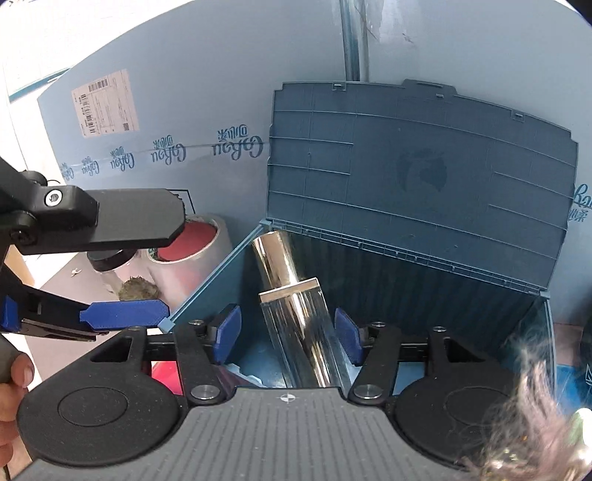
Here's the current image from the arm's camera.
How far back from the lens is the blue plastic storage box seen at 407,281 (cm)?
Roughly 17 centimeters from the viewpoint.
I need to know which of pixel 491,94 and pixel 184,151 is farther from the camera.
Pixel 184,151 is farther.
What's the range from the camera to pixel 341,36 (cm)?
Close to 14 centimeters.
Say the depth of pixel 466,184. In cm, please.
It's roughly 13 centimeters from the lens.
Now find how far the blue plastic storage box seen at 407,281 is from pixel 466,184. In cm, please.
About 7 centimeters apart.
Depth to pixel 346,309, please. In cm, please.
That's 21 centimeters.
